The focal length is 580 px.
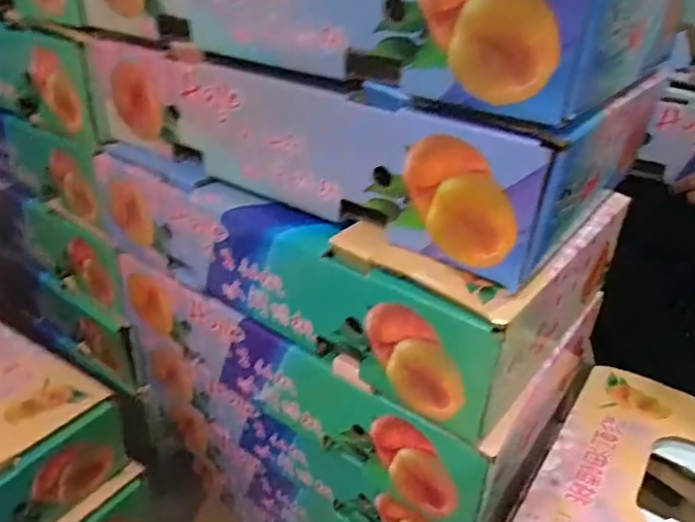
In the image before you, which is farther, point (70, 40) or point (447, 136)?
point (70, 40)

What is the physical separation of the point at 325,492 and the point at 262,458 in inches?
3.18

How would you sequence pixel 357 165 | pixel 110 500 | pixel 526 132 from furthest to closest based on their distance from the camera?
pixel 110 500 > pixel 357 165 > pixel 526 132

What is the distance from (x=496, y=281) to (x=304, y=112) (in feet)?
0.539

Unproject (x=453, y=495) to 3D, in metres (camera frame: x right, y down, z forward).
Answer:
(0.074, 0.164, 0.404)

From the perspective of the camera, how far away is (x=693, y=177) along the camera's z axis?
0.642 metres

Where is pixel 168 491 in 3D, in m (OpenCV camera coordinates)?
(-0.227, 0.292, 0.736)

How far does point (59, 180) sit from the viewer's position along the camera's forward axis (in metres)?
0.601

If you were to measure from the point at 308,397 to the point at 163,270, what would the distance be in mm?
179

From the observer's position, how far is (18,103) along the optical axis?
0.586 meters

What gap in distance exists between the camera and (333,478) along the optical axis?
1.692 ft

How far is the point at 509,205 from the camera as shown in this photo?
1.049 feet

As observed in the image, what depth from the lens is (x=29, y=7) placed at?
0.518m

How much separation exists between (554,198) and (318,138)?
6.09 inches

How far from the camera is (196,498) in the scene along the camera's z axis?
725 millimetres

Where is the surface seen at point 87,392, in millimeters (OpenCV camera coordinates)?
(-230, 116, 513)

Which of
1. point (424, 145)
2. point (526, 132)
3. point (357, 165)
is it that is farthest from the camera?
point (357, 165)

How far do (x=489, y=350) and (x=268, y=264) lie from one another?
175mm

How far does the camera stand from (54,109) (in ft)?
1.804

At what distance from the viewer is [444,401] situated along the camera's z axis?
365 millimetres

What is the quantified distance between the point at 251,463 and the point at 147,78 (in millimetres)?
393

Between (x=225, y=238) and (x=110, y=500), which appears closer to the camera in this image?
(x=225, y=238)
